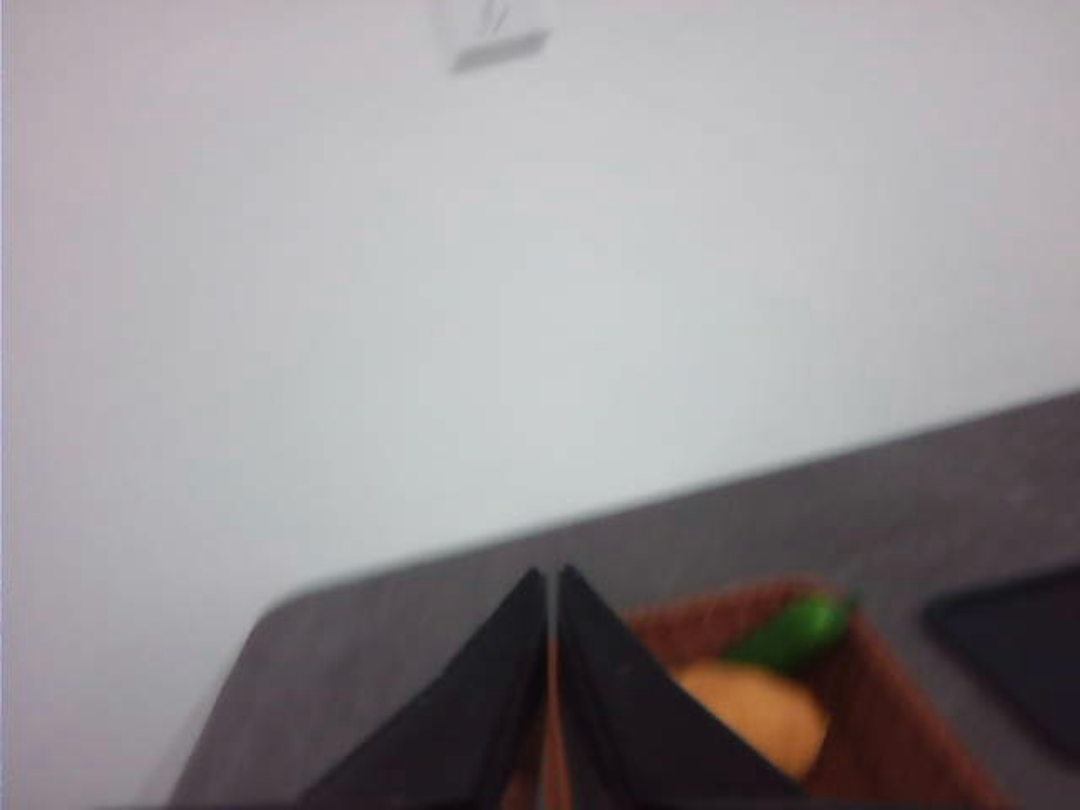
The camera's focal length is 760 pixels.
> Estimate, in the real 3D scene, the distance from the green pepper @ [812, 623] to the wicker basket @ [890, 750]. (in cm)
7.7 cm
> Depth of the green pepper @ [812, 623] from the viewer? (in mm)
446 mm
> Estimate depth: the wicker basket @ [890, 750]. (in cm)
38.8 cm
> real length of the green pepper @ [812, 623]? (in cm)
6.8 cm
